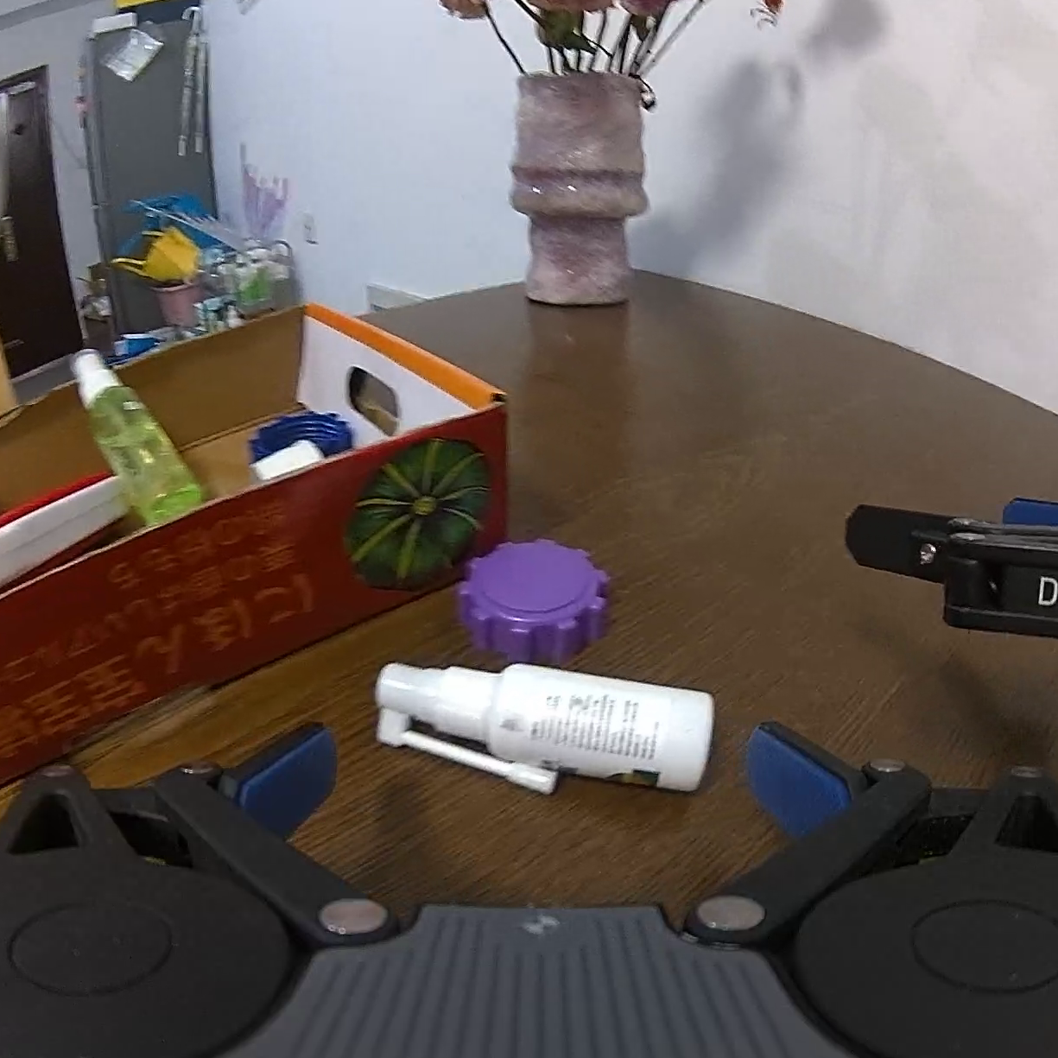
Looking at the white spray bottle near (572,724), how wide is it? (in centimeters) Format: JSON
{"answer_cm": 3.5}
